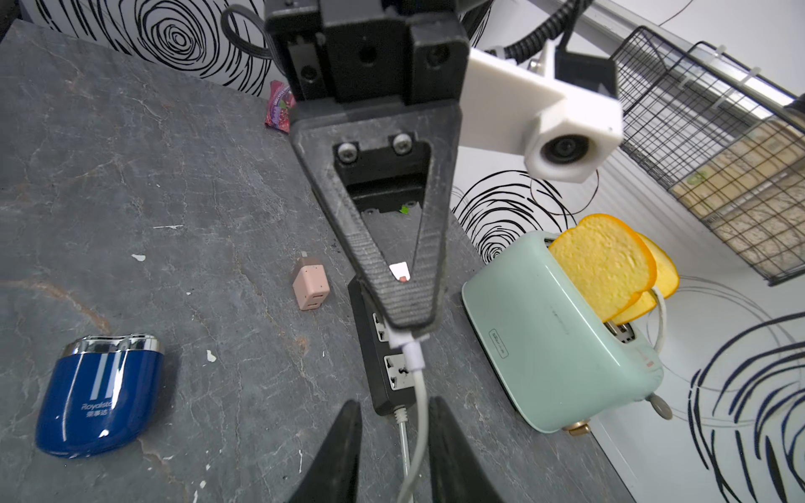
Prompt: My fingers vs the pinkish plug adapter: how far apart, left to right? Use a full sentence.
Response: The lateral shift required before the jaws line up with the pinkish plug adapter is 9.3 cm to the left.

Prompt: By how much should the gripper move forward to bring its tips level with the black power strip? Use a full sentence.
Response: Along where the gripper points, the separation between its tips and the black power strip is 16.3 cm.

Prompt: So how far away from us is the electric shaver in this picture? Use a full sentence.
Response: Looking through the camera, the electric shaver is about 18.1 cm away.

